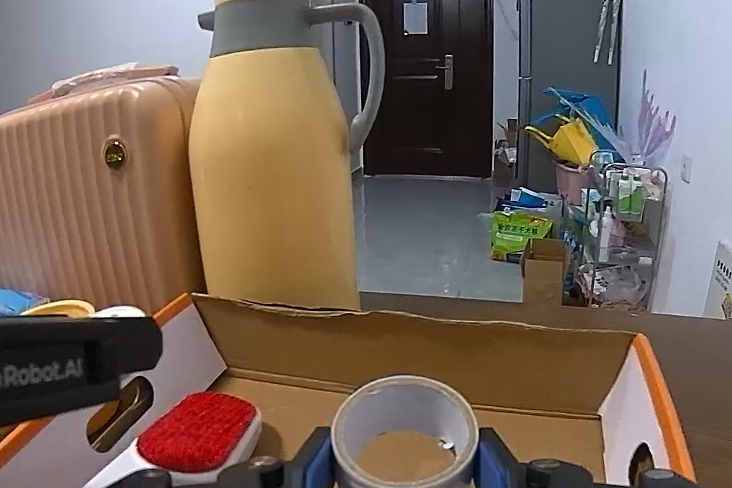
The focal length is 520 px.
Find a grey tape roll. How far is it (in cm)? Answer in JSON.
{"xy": [390, 404], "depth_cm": 15.1}
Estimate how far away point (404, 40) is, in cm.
402.1
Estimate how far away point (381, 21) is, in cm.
398.9
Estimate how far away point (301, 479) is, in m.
0.105
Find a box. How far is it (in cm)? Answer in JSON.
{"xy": [545, 255], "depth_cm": 205.7}
